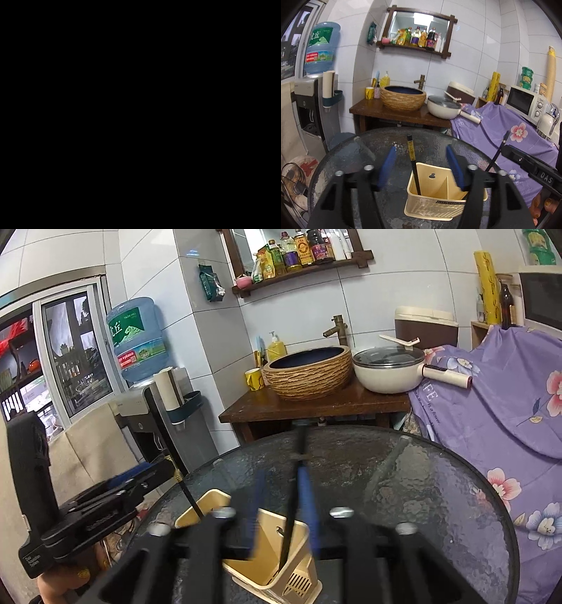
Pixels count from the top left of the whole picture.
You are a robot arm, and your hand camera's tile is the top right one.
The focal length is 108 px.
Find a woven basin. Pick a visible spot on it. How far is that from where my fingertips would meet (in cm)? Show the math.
Where the fingertips would meet: at (421, 146), depth ≈ 13.1 cm
Woven basin: at (403, 98), depth ≈ 72.7 cm
Ahead = object depth − fingertip depth = 72.7 − 13.1 = 59.6 cm
Right of the fingertips ≈ -12.0 cm
Down from the fingertips ≈ -17.2 cm
Distance = √(ahead² + right² + down²) = √(59.6² + (-12.0)² + (-17.2)²) = 63.2 cm
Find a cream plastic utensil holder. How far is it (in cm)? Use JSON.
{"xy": [435, 202], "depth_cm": 13.3}
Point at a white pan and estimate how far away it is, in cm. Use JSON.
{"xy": [444, 107], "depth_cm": 75.9}
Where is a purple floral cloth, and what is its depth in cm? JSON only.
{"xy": [509, 140], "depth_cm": 60.7}
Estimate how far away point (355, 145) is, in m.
0.39
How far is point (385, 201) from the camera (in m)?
0.22
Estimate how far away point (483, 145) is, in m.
0.69
